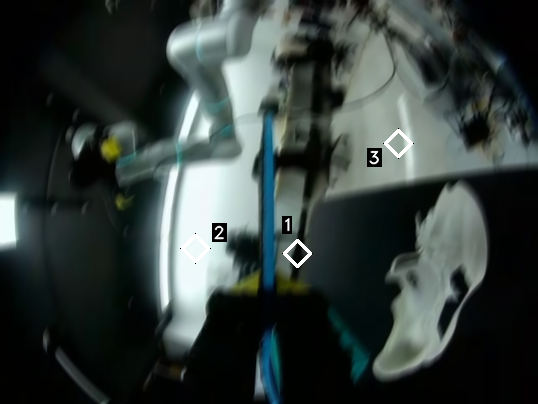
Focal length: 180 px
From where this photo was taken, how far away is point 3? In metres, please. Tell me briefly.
1.09 m, roughly.
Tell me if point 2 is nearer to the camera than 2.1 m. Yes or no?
no
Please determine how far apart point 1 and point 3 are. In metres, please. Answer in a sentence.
The distance is about 2.49 m.
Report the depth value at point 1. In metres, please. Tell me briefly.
Around 3.11 m.
